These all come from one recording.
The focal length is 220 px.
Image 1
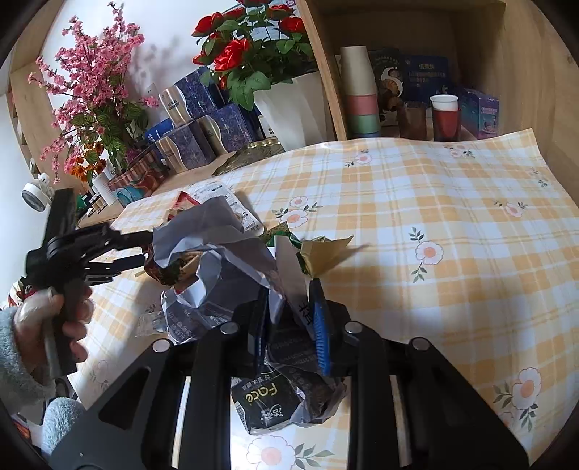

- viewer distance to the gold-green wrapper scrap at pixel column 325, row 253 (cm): 20.7
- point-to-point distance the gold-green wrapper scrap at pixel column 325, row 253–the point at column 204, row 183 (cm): 41.1
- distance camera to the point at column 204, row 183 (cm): 50.8
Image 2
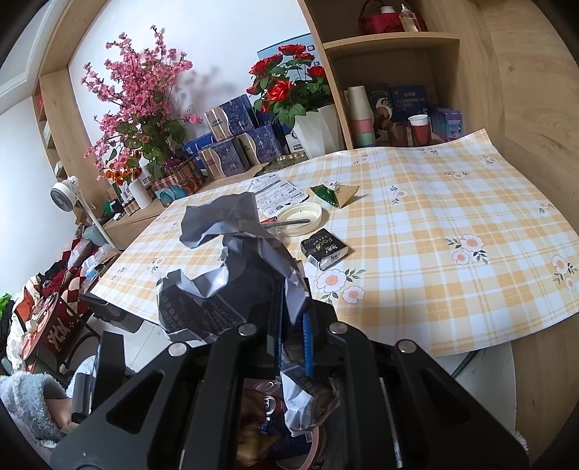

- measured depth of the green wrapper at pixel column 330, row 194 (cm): 42.0
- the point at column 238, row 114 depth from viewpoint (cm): 83.3
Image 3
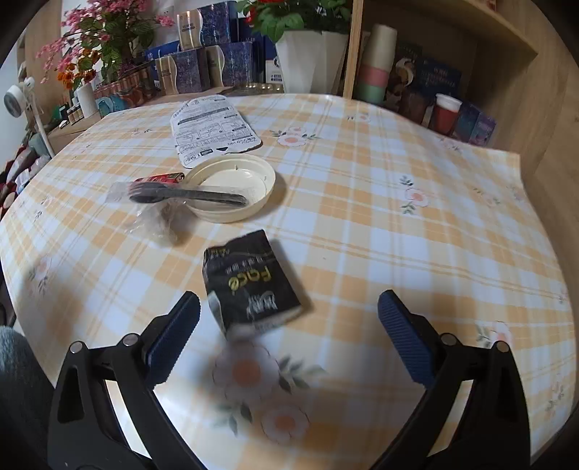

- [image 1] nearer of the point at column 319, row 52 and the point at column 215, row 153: point at column 319, row 52
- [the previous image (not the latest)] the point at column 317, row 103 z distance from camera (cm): 58.2
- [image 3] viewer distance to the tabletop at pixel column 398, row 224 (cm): 19.2
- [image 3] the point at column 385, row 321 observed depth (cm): 9.8
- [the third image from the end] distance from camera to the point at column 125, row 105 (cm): 69.7
